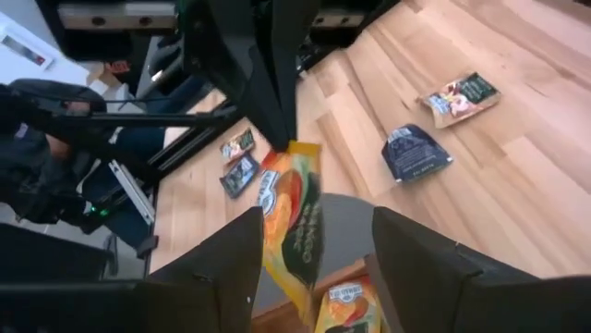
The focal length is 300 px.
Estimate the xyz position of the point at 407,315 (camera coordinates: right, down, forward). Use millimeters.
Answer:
(32, 41, 83)

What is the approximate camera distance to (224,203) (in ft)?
1.686

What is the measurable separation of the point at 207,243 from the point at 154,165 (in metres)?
0.693

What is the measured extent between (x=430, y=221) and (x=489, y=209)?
2.11 inches

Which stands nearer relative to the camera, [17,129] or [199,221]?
[199,221]

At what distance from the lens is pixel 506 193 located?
0.278 m

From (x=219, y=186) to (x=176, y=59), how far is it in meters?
0.480

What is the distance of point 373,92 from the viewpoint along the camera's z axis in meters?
0.438

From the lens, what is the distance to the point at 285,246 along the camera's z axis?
0.125 metres

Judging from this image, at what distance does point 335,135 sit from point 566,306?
15.97 inches

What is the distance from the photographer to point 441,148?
33.1 cm

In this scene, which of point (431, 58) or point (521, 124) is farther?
point (431, 58)

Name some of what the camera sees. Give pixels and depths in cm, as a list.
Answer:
- sachet [291, 208]: 12.9 cm

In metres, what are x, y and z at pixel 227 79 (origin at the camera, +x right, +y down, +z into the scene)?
(-0.035, -0.048, 0.162)

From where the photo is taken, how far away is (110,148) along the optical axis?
602mm

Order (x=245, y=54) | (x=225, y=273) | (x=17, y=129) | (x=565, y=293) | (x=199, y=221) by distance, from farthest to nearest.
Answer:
1. (x=17, y=129)
2. (x=199, y=221)
3. (x=245, y=54)
4. (x=225, y=273)
5. (x=565, y=293)

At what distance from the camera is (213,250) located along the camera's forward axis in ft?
0.229

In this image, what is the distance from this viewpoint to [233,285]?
0.068 meters
